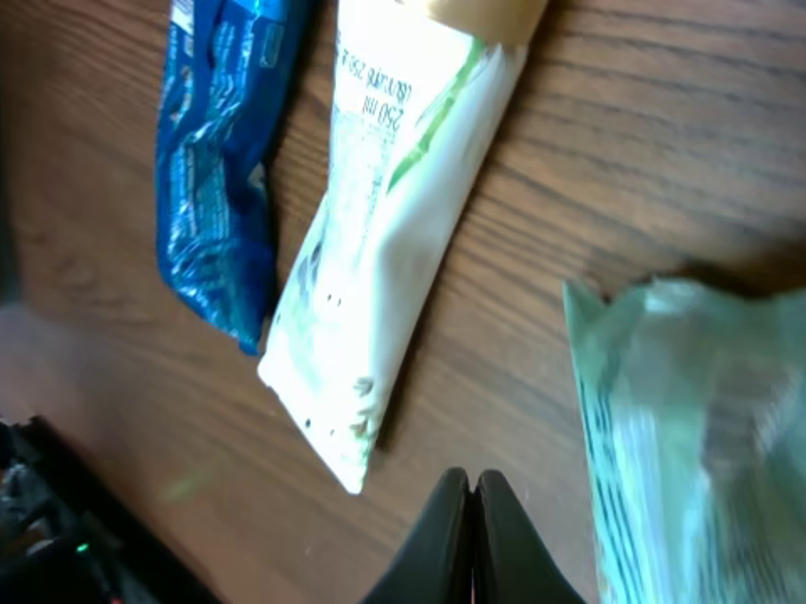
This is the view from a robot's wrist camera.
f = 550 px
Prompt: If the white tube near x=425, y=78 tows the blue packet near x=234, y=36 behind it, which way is the pair heading in the image, right or left?
A. left B. right
Response: B.

Prompt: In a left-right flipped copy of this picture, which side would the green packet near x=719, y=376 be on relative to the white tube near x=425, y=78, left or right?
A. left B. right
Response: A.

Prompt: To make 'the green packet near x=719, y=376 is ___ the camera than the blue packet near x=234, y=36' false, which would you put in the blank, closer to or farther from?
A. closer to B. farther from
Response: B.

Prompt: Measuring how far the green packet near x=719, y=376 is from the blue packet near x=234, y=36, with the tape's end hooked on the green packet near x=719, y=376, which way does the tape run across the photo: left or right?
A. right B. left
Response: B.

Prompt: Would the white tube near x=425, y=78 have a smaller row number than the green packet near x=719, y=376 in an image array where row 0 is the top?
A. yes B. no
Response: A.

